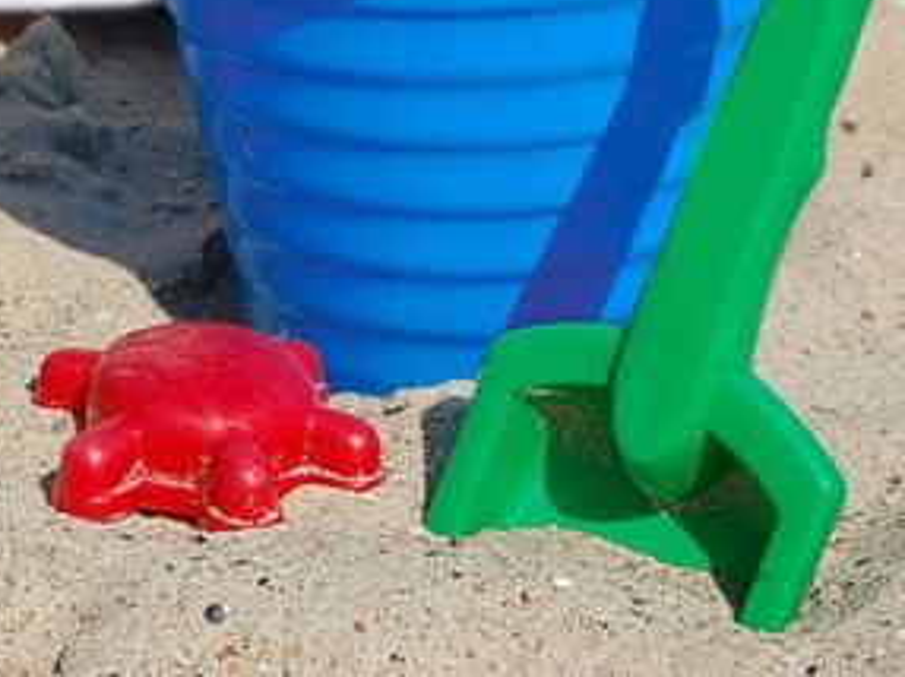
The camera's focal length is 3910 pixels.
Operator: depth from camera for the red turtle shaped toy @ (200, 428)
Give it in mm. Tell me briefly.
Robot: About 1049 mm from the camera.
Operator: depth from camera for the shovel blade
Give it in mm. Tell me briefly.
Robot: About 1034 mm from the camera.
